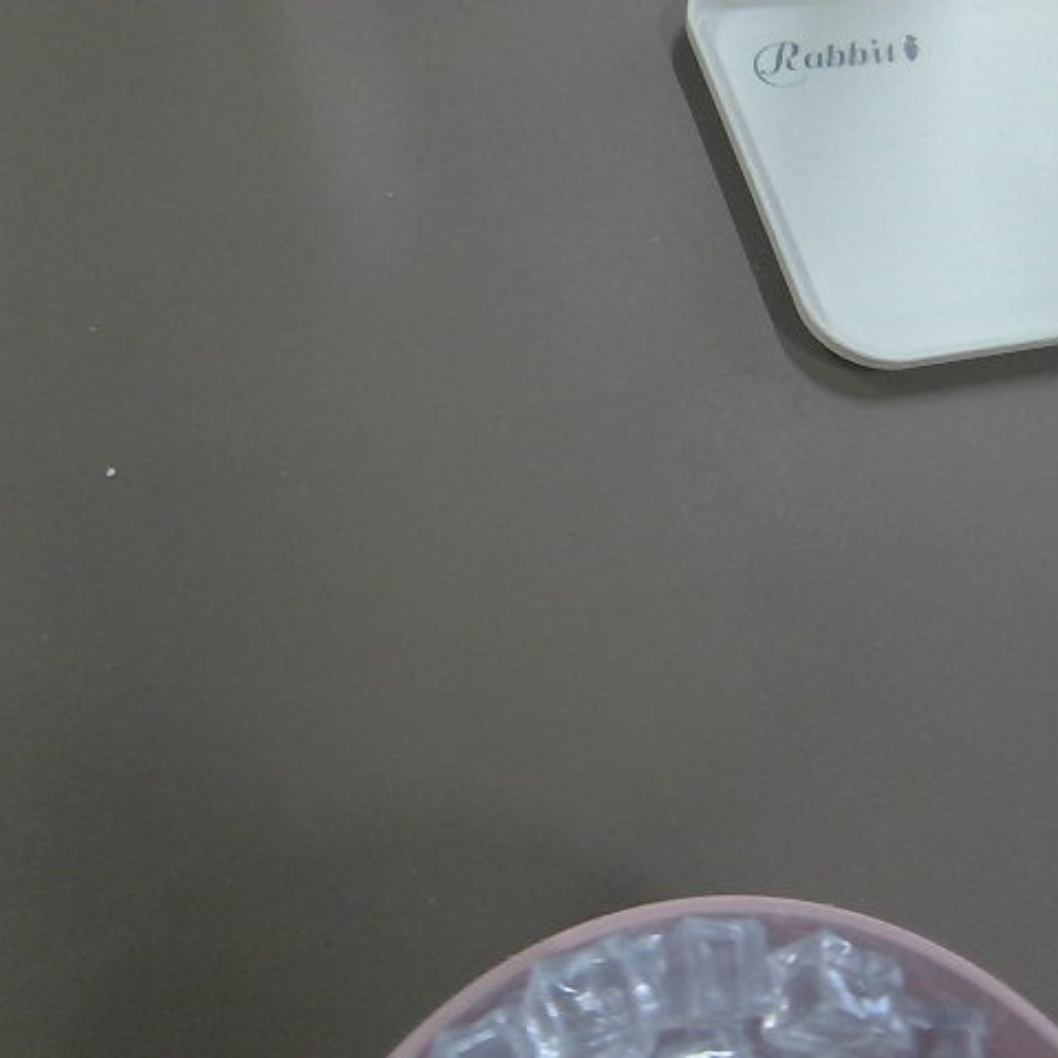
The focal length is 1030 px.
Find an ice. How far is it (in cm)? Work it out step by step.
Pixel: (836, 990)
Opposite edges: (774, 991), (901, 996)
Apparent size = √((901 - 774)² + (996 - 991)²) = 127 px
Physical size ≈ 2.6 cm
Distance = focal length × physical size / apparent size = 1030 × 2.6 / 127 = 21.1 cm
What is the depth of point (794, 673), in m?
0.332
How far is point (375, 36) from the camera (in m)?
0.437
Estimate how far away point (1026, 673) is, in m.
0.336
